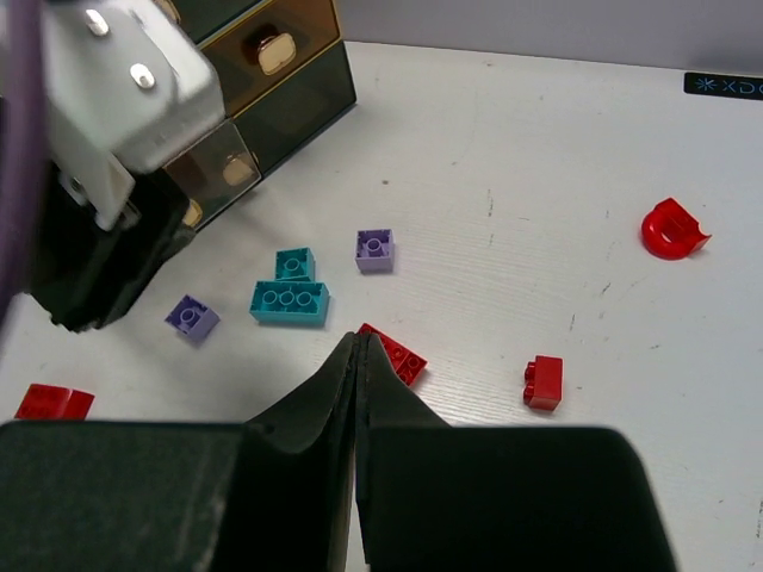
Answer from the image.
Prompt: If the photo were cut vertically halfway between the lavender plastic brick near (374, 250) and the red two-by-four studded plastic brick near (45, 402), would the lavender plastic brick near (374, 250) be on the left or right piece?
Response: right

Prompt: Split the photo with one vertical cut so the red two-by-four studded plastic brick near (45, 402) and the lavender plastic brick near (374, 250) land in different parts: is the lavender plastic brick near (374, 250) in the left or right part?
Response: right

